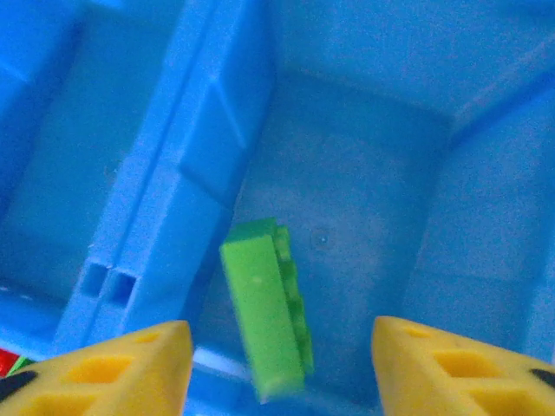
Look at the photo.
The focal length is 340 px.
Taking depth into account, the surface at column 222, row 384 and the surface at column 229, row 165 are 12 centimeters apart.
The surface at column 2, row 328 has a depth from the camera of 17 centimeters.
The surface at column 229, row 165 has a depth from the camera of 18 centimeters.
From where the picture was taken, the surface at column 322, row 145 is about 23 centimeters away.
